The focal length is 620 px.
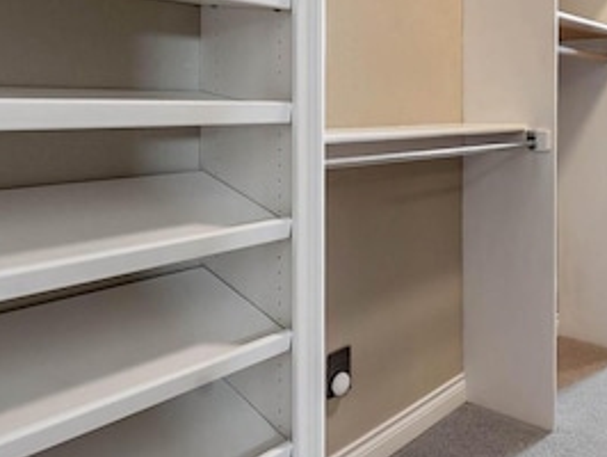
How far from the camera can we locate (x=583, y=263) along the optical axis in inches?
108

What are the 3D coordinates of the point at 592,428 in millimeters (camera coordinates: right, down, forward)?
(995, 681, 2083)

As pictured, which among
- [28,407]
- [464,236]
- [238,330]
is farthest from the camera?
[464,236]

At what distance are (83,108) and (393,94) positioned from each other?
1131 mm

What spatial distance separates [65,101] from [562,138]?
2354 mm

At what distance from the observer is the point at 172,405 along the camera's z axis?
55.6 inches

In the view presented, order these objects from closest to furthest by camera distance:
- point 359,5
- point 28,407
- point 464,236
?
point 28,407
point 359,5
point 464,236

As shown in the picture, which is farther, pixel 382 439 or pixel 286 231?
pixel 382 439

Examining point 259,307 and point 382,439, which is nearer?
point 259,307

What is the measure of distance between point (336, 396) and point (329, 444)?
0.45ft

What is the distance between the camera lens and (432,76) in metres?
2.01

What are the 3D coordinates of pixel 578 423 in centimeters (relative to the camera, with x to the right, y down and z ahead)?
(96, 67, 212)

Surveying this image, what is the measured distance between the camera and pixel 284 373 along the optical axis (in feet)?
4.21

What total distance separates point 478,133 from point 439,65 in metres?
0.41

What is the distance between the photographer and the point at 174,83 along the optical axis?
1385 mm

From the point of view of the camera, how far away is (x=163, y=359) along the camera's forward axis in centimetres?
117

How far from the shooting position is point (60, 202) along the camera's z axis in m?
1.21

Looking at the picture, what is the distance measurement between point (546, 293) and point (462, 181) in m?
0.50

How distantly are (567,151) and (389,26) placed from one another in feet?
4.36

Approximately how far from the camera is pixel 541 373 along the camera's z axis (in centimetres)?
209

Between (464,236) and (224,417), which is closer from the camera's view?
(224,417)

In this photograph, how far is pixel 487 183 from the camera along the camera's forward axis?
2132 mm

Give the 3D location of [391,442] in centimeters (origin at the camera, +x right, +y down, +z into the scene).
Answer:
(30, 66, 207)
